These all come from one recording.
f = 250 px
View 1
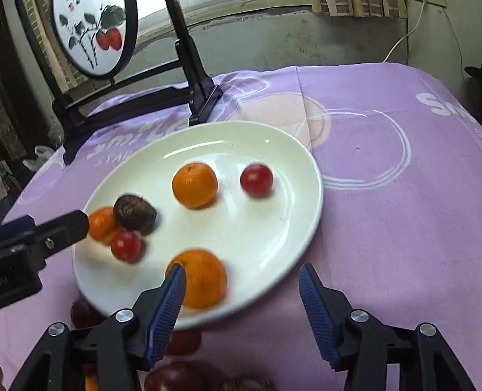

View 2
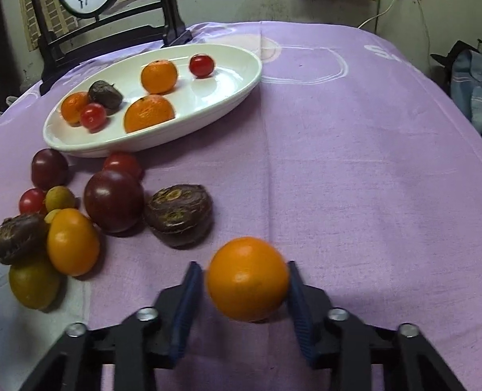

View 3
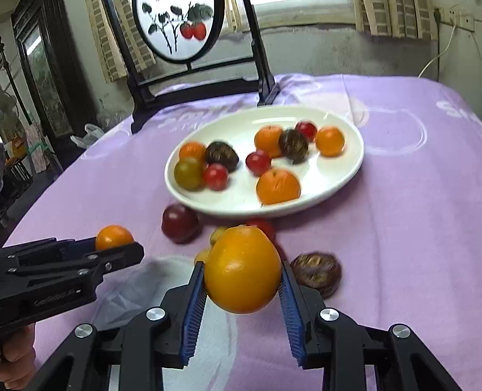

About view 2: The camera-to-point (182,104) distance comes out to 23.9 centimeters.
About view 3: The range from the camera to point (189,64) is 50.1 centimeters.
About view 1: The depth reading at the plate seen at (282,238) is 19.3 centimeters.
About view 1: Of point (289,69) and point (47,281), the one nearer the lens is point (47,281).
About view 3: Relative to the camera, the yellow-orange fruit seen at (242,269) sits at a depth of 10.0 centimeters.
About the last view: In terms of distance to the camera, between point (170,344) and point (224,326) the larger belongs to point (224,326).
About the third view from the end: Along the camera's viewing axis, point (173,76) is 100.5 centimeters out.
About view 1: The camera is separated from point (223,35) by 84.7 centimeters.
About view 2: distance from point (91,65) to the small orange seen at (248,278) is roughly 58.2 centimeters
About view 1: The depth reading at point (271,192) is 23.5 centimeters.
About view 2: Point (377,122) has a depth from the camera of 20.0 centimeters.
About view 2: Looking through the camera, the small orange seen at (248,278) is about 9.2 centimeters away.
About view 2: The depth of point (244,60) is 26.7 centimeters.
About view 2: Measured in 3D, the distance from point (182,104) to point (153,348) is 23.0 centimeters.
